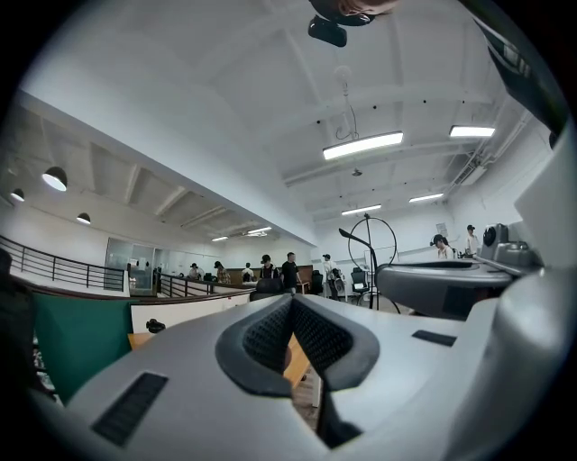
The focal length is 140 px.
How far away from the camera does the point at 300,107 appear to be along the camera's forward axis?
174.1 centimetres

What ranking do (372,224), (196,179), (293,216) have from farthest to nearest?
(372,224)
(293,216)
(196,179)

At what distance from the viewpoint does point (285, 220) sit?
3119 mm

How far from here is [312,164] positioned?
301.2 centimetres

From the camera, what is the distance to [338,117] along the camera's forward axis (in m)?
1.893

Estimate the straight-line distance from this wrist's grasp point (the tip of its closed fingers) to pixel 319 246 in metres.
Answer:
5.413

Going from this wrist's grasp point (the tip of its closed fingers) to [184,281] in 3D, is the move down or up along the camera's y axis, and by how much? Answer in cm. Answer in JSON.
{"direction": "down", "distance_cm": 153.9}

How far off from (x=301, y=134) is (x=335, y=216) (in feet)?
12.213

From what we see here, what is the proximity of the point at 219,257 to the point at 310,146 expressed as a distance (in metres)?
5.810

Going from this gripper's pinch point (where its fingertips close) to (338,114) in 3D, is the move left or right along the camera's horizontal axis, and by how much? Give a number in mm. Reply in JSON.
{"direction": "right", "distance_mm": 866}

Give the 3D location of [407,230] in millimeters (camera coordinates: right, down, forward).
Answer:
(4619, 57, 4190)

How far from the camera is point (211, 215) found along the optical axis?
4.682 m

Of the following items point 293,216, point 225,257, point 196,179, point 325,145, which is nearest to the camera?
point 196,179

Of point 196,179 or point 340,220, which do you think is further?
point 340,220

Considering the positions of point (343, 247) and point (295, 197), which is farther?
point (343, 247)

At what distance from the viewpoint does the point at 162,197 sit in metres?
3.543

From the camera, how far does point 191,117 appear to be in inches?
44.34

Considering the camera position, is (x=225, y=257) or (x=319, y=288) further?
(x=225, y=257)

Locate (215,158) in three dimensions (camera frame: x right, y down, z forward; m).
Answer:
(-0.915, -0.885, 1.488)

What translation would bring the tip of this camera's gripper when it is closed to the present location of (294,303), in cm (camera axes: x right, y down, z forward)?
(-0.2, 0.8, -0.8)

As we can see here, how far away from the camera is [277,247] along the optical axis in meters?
5.918

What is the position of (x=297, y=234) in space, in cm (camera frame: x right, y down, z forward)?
(25.9, 16.0, 359.7)

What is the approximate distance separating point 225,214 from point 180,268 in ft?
10.213

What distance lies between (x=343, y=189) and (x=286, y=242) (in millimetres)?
3213

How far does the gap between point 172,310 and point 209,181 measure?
1.342 metres

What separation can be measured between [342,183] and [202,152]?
3386mm

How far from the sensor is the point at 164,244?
434.4 cm
